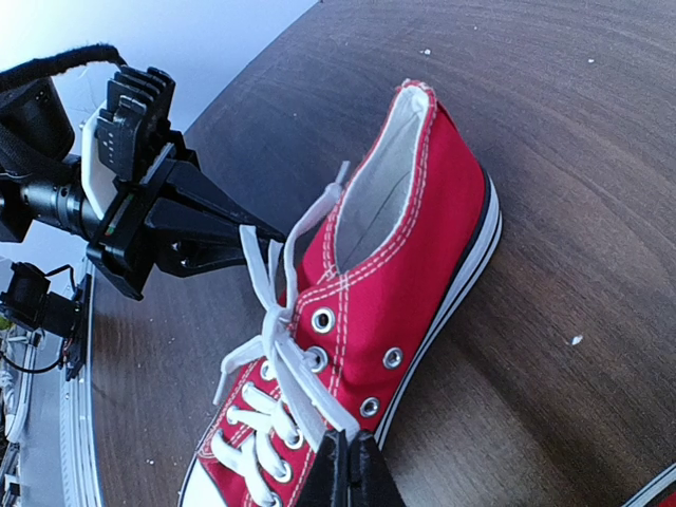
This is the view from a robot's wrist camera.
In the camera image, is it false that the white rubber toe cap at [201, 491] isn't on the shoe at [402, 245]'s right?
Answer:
no
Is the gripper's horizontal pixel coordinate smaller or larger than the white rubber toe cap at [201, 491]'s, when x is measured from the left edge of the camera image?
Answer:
larger
